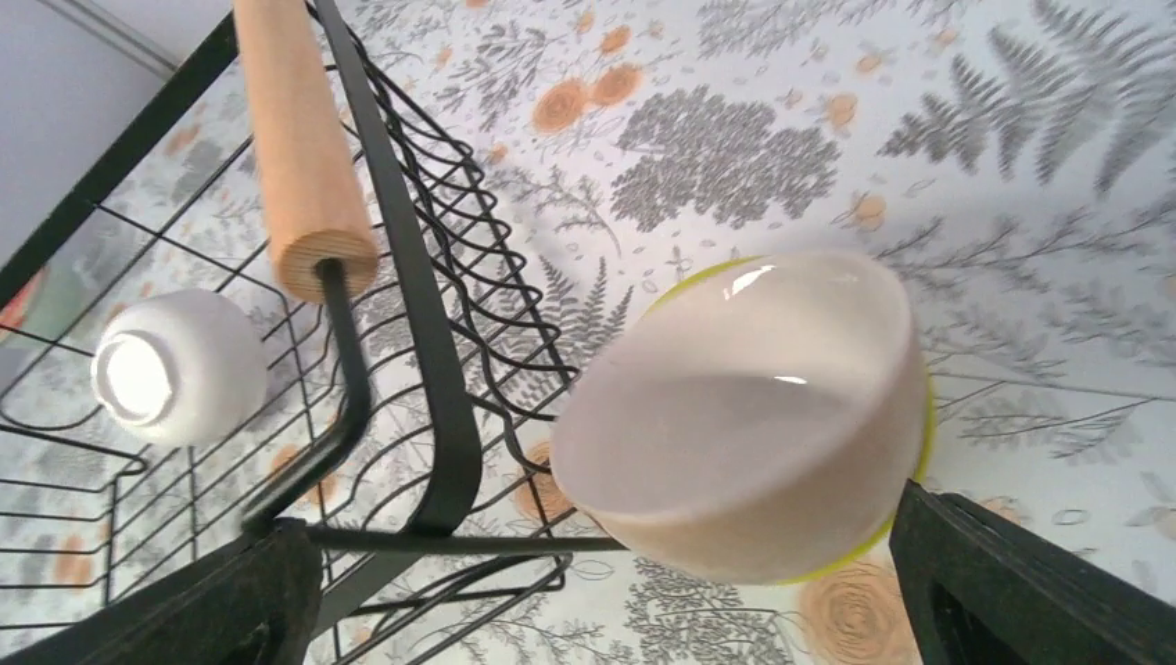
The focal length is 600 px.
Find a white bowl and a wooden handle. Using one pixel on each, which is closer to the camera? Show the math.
White bowl: at (737, 437), depth ~ 19.5 cm
Wooden handle: at (312, 197), depth ~ 10.4 cm
Depths: 10.4 < 19.5
Answer: wooden handle
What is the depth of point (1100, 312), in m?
0.20
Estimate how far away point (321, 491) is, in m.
0.38
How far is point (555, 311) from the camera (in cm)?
32.8
